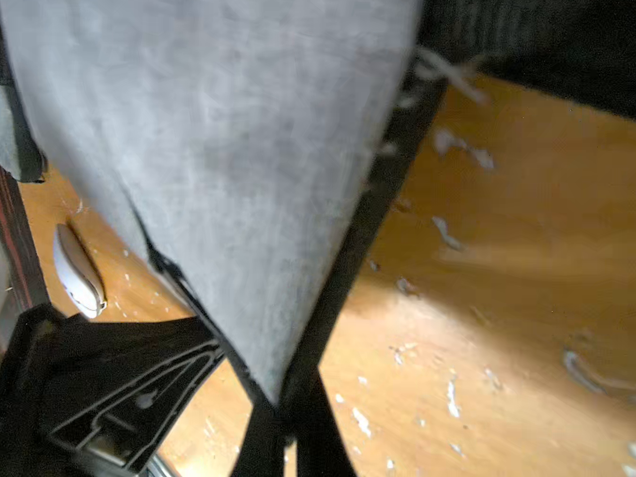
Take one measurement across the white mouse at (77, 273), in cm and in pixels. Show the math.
Actual span ≈ 9.6 cm
Endpoints: (54, 233), (101, 313)
Apparent span = √((101 - 54)² + (313 - 233)²) = 93 px
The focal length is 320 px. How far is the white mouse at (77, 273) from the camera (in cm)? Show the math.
Distance = focal length × actual span / apparent span = 320 × 9.6 / 93 = 33.0 cm
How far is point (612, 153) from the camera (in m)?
0.067
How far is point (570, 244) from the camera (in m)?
0.075
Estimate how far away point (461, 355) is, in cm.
9.7
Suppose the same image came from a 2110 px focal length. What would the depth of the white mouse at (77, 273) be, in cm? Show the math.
Distance = focal length × actual span / apparent span = 2110 × 9.6 / 93 = 217.8 cm
